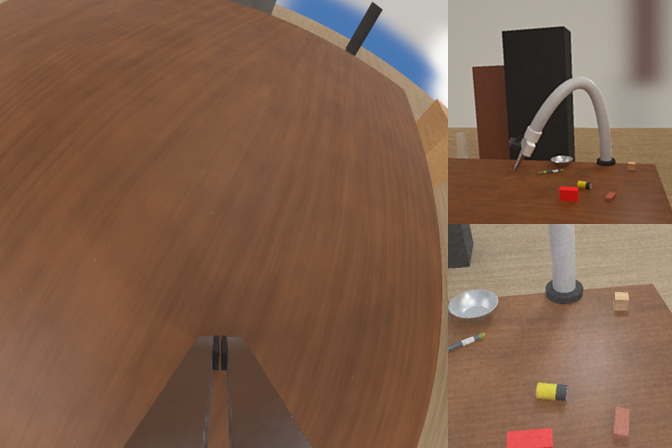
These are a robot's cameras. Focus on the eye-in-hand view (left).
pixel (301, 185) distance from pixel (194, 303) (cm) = 11.1
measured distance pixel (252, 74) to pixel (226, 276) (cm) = 21.1
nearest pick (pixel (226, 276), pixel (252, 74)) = pixel (226, 276)
